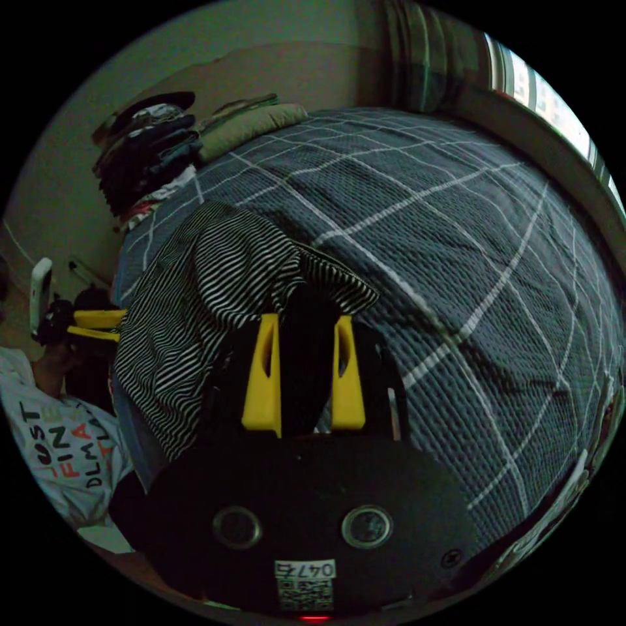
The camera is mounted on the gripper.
The distance from the camera to the point at [186, 400] is 0.223 m.
The point at [405, 214] lies at roughly 0.347 m from the camera.
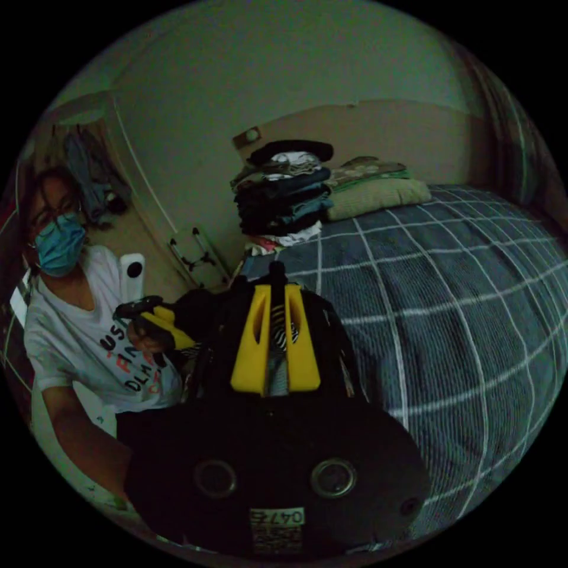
The distance from the camera to the point at [282, 210] is 0.802 m.
The point at [148, 213] lies at roughly 1.808 m from the camera.
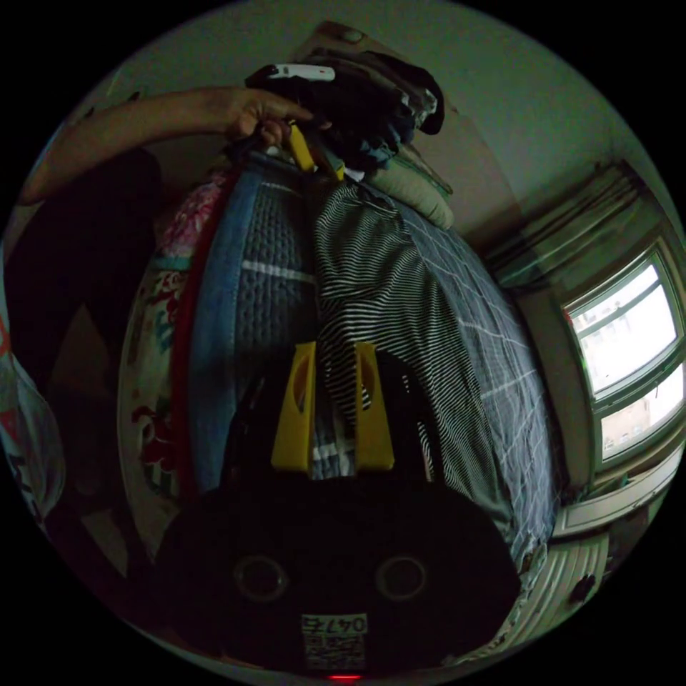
The distance from the camera to the point at [385, 214] is 0.571 m.
The point at [340, 213] lies at roughly 0.444 m from the camera.
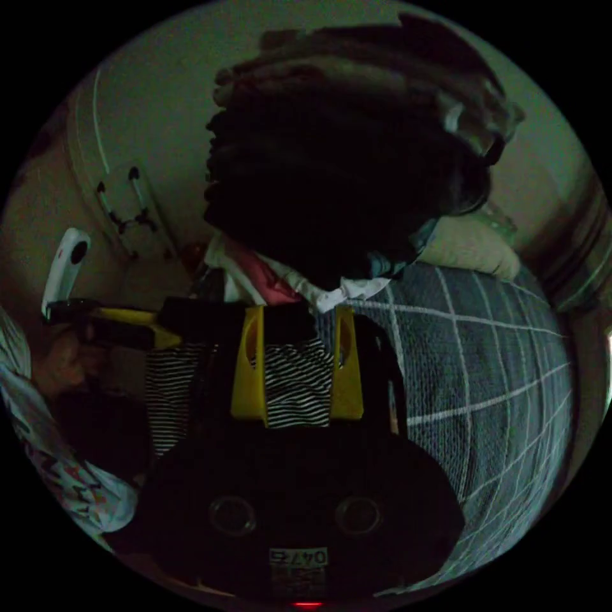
The distance from the camera to the point at [412, 429] is 0.235 m.
The point at [389, 328] lies at roughly 0.323 m from the camera.
